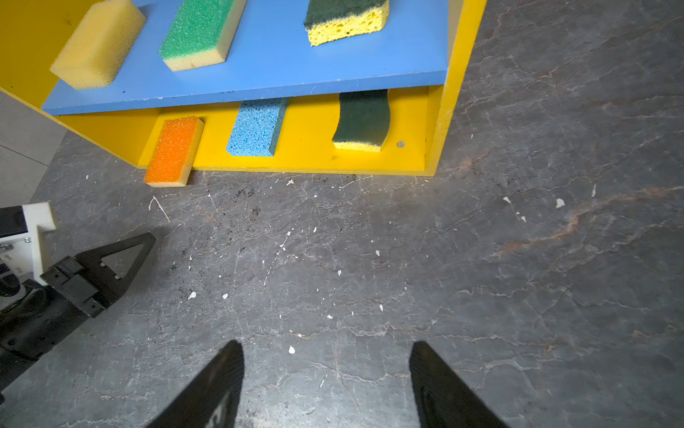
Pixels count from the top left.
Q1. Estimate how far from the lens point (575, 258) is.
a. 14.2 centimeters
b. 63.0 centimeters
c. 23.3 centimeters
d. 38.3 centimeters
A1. c

